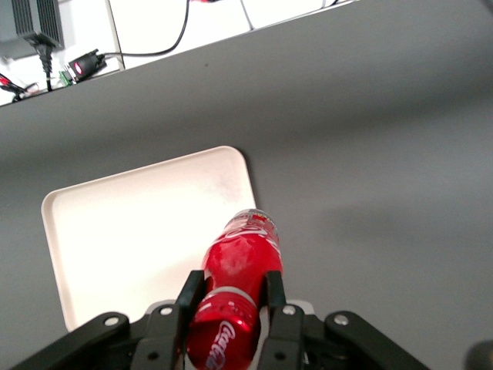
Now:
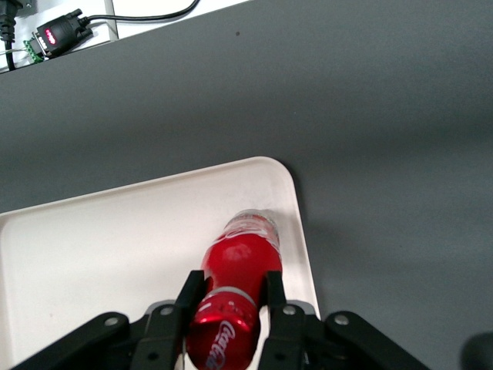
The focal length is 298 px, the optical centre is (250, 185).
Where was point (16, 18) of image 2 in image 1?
[51, 55]
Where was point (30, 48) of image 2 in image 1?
[63, 76]
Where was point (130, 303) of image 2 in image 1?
[143, 245]
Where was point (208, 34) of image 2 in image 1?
[186, 65]
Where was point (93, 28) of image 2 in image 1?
[107, 61]
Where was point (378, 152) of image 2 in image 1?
[297, 141]
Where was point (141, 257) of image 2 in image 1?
[149, 215]
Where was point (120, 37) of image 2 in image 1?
[126, 67]
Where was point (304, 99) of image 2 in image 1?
[251, 108]
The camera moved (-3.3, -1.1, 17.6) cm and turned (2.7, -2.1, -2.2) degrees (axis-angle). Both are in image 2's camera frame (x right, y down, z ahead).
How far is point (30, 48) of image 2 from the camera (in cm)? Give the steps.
In image 1: (63, 76)
Lens distortion: small
Corrected for the turn = (63, 76) rotated by (-2.7, 2.1, 2.2) degrees = (85, 87)
Parallax in x = 85 − 30 = 55 px
Pixels from centre = 85 − 250 = -165 px
Depth = (focal length × move right − pixels from centre × move ahead) ÷ parallax = (298 × (-3.3) − (-165) × 17.6) ÷ 55 = (-983.4 − (-2904)) ÷ 55 = 1920.6 ÷ 55 = 34.9 cm
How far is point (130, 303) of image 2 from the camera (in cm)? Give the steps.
In image 1: (143, 245)
Lens distortion: small
Corrected for the turn = (143, 245) rotated by (-2.7, 2.1, 2.2) degrees = (152, 255)
Parallax in y = 255 − 303 = -48 px
Pixels from centre = 255 − 185 = 70 px
Depth = (focal length × move down − pixels from centre × move ahead) ÷ parallax = (298 × (-1.1) − 70 × 17.6) ÷ (-48) = (-327.8 − 1232) ÷ (-48) = -1559.8 ÷ (-48) = 32.5 cm
